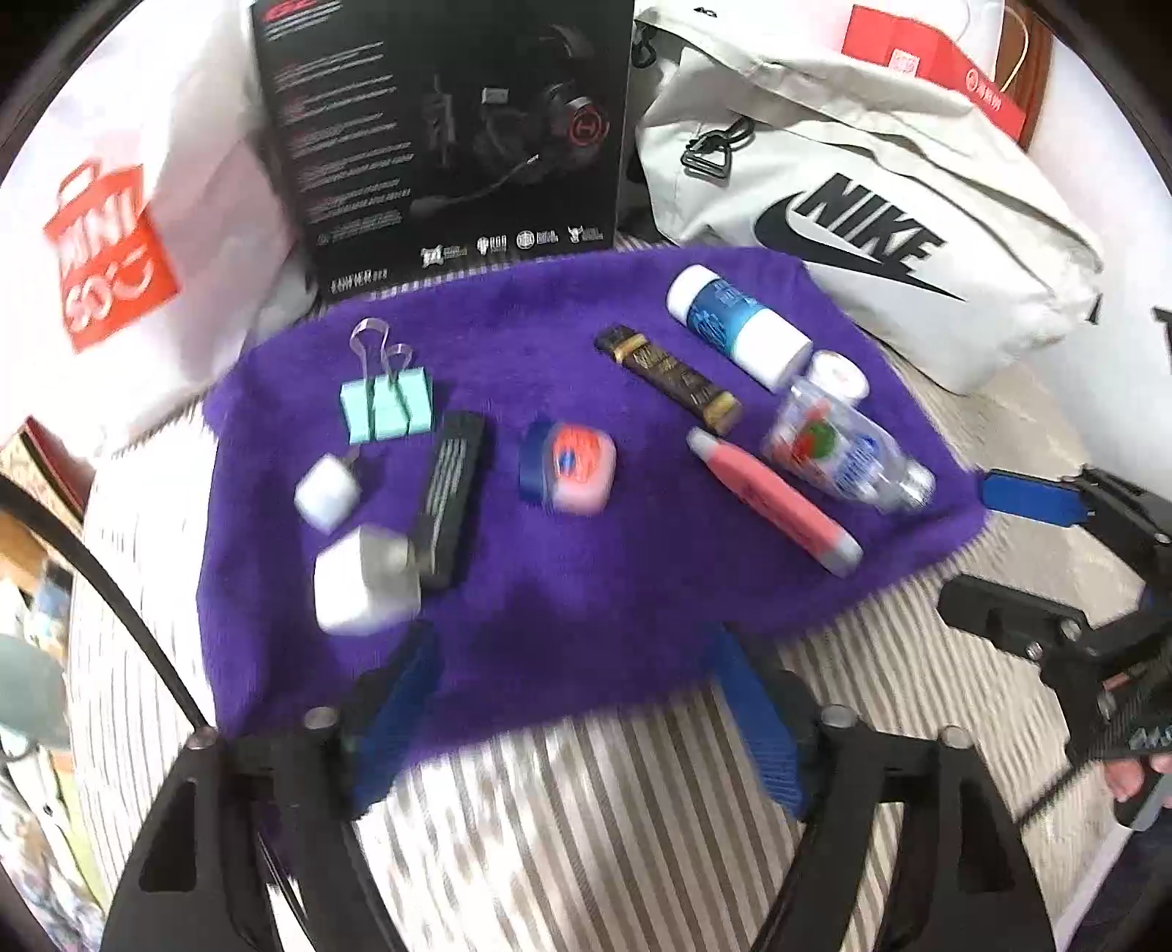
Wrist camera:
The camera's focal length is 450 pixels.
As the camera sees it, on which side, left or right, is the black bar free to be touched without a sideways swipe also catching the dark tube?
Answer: left
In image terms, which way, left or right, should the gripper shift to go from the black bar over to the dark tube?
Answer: right
